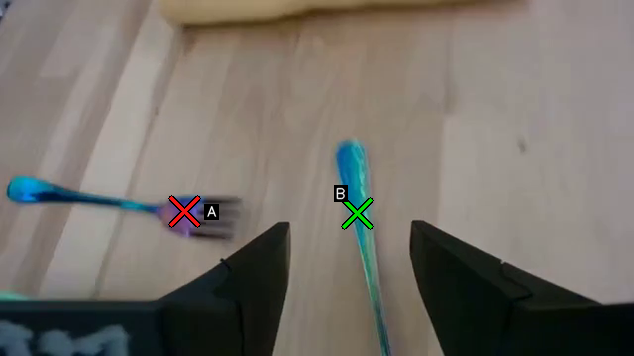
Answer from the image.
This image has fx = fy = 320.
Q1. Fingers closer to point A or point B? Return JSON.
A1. {"value": "point B"}

